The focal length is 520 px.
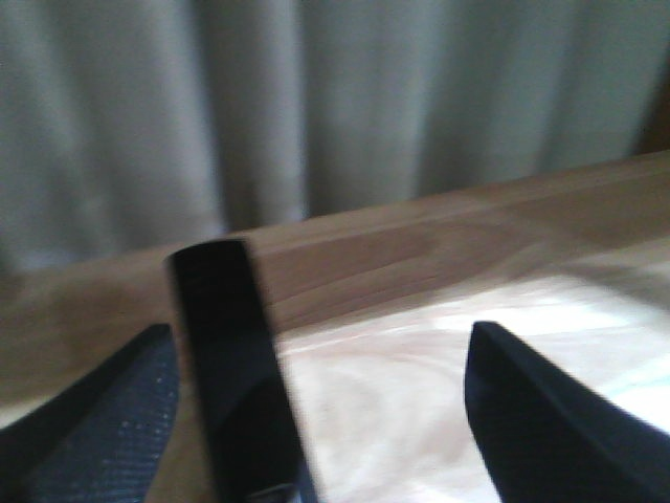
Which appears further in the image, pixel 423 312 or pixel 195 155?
pixel 195 155

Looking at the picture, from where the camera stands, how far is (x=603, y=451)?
0.075m

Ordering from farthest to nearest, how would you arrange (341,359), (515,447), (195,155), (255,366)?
(195,155) → (341,359) → (255,366) → (515,447)

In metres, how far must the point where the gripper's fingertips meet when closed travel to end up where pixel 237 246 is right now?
0.108

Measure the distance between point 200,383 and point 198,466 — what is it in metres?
0.068

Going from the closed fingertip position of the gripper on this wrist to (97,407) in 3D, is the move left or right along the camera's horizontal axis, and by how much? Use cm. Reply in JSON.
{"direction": "left", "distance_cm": 3.7}

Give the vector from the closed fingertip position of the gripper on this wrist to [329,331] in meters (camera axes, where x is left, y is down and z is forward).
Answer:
(-0.004, 0.028, 0.169)

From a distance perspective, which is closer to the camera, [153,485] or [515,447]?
[515,447]

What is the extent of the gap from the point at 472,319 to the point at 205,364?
0.165 metres

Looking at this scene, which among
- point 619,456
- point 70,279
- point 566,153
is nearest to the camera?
point 619,456

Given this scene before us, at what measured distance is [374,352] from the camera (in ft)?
0.919

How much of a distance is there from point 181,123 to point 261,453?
0.259m

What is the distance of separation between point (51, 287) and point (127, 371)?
0.252 metres

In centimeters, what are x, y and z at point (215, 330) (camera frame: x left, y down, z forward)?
(4.1, 4.0, 20.1)

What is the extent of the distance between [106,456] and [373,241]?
0.893 ft

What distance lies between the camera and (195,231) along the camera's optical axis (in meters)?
0.417

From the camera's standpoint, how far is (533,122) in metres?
0.461

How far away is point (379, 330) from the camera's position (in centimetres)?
29.1

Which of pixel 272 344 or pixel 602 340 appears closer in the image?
pixel 272 344

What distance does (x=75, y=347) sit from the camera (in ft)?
0.928

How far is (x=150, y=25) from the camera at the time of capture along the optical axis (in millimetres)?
324

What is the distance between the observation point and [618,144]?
1.626 ft

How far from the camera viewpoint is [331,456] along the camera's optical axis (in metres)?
0.240

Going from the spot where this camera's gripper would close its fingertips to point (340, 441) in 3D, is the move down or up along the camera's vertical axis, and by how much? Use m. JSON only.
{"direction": "down", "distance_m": 0.071}

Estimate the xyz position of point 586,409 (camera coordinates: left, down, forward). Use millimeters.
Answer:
(-44, 30, 86)

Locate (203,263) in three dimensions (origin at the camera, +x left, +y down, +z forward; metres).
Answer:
(0.049, 0.015, 0.215)

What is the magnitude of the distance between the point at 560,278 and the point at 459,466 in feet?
0.465
